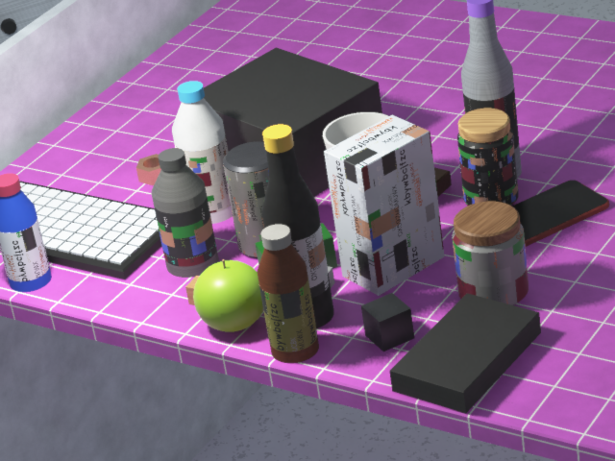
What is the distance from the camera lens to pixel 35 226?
2.208m

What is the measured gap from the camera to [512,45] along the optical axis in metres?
2.602

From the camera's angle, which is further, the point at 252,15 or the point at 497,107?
the point at 252,15

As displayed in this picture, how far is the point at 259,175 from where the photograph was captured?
2169 millimetres

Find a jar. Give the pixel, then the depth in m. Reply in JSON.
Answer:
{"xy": [490, 253], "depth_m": 2.033}

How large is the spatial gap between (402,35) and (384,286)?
0.635 m

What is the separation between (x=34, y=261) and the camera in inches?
87.43

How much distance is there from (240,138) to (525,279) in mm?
436

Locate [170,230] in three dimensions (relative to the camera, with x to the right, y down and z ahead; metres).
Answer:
(-0.155, -0.001, 2.187)

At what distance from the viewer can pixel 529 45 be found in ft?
8.514

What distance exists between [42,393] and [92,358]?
0.113 meters

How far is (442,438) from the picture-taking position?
9.892 feet

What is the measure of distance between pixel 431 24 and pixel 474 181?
51.7cm

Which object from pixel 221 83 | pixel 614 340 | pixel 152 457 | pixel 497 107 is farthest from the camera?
pixel 152 457

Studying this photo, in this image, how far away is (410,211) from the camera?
2.120m

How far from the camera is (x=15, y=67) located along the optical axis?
2.520m

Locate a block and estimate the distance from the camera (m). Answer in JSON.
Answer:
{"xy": [387, 322], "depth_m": 2.028}

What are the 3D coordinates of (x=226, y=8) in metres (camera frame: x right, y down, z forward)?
(-0.118, -0.324, 2.825)

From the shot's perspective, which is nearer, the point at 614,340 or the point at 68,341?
the point at 614,340
